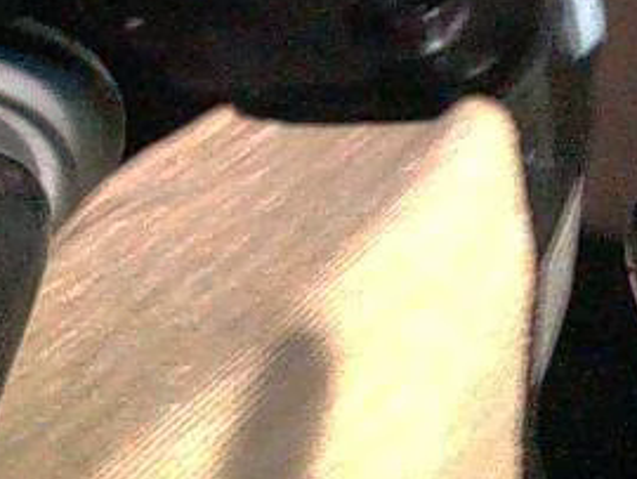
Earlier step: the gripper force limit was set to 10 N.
Operator: is the camera less than 0.06 m away from the surface at x=43, y=222
Yes or no?
Robot: No
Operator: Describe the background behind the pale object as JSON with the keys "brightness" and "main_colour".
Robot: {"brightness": "dark", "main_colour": "black"}
Operator: In this picture, how far from the camera is the surface at x=574, y=57 (m)?
Robot: 0.298
Operator: Please tell me the depth of the spot at x=274, y=404 as seen from the camera. (in m)
Robot: 0.174
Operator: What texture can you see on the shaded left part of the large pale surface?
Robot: It is covered in fine, roughly parallel diagonal lines or ridges.
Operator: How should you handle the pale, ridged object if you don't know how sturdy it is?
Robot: Gently, with a light grip
Operator: Estimate the distance between the camera and the surface at x=397, y=352. (in m)
Robot: 0.207
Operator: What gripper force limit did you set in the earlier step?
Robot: The gripper force limit was set to 10 N.
